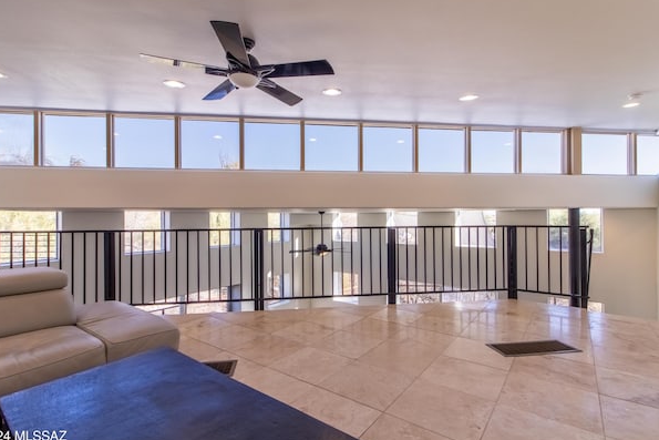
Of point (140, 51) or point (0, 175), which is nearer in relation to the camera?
point (140, 51)

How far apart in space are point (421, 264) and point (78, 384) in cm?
828

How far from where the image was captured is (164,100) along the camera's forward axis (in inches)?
175

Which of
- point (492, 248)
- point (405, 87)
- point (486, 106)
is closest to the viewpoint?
point (405, 87)

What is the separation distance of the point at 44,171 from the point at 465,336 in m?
5.74

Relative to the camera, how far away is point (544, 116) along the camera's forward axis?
533cm

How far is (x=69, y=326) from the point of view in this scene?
2187mm

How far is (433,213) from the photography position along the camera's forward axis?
27.4 feet

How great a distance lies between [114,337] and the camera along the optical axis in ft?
6.59

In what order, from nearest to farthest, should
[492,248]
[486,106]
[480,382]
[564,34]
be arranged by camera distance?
[480,382]
[564,34]
[486,106]
[492,248]

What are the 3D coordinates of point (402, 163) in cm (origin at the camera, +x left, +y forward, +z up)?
(-128, 567, 99)

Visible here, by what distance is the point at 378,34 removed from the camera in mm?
2877

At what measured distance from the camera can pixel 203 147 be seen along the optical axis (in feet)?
17.1

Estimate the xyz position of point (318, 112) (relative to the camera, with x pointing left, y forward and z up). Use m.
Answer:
(0.18, 5.08, 1.70)

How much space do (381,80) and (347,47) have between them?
0.91m

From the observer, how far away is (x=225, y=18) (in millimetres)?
2612

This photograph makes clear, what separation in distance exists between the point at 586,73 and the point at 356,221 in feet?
20.9

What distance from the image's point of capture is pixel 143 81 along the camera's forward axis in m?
3.82

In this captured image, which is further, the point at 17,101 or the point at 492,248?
the point at 492,248

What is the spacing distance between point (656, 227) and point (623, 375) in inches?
235

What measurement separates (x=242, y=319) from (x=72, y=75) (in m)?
3.36

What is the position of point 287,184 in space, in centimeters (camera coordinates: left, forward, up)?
(67, 510, 56)

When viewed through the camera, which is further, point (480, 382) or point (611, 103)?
point (611, 103)
